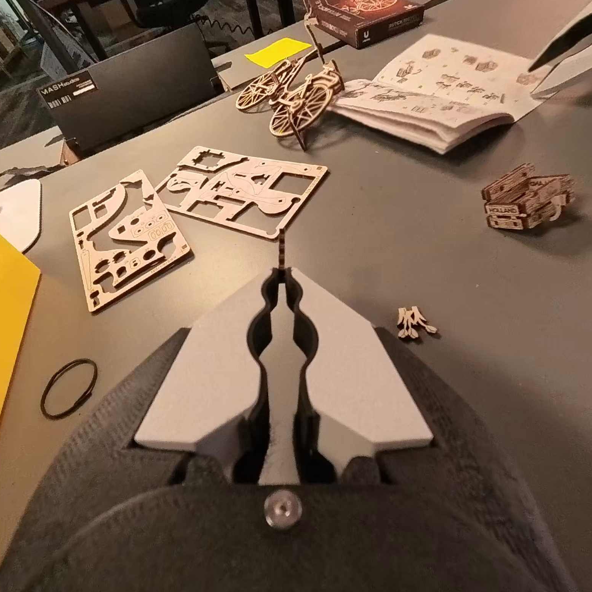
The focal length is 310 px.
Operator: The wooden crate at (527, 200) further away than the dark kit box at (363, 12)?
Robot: No
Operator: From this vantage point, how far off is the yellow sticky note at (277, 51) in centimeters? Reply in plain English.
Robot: That's 47.5 cm.
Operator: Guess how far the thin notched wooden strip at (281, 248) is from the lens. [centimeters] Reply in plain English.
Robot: 16.4 cm from the camera.
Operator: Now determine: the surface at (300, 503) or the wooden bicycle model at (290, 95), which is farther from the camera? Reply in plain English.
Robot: I think the wooden bicycle model at (290, 95).
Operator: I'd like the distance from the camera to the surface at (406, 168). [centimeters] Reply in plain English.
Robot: 25.3 cm or so.
